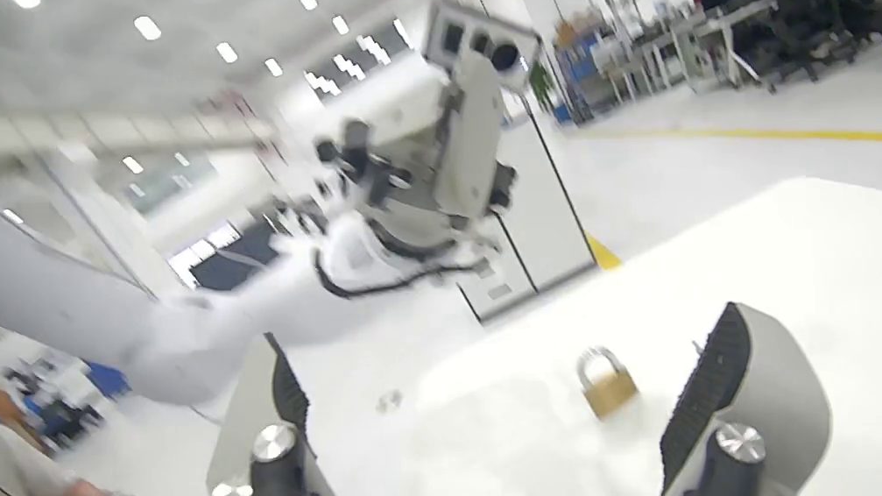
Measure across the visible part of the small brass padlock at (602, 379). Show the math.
Actual size ≈ 4.2 cm
Opposite edges: (583, 392), (623, 366)
Size in the image = √((623 − 583)² + (392 − 366)²) = 48 px
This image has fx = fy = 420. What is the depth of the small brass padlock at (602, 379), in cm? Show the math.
Depth = focal length × actual size / size in the image = 420 × 4.2 / 48 = 36.8 cm
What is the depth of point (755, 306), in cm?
39.5
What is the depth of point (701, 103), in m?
4.618
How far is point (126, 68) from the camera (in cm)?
472.0
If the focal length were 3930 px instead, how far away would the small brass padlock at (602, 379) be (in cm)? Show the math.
Depth = focal length × actual size / size in the image = 3930 × 4.2 / 48 = 343.9 cm
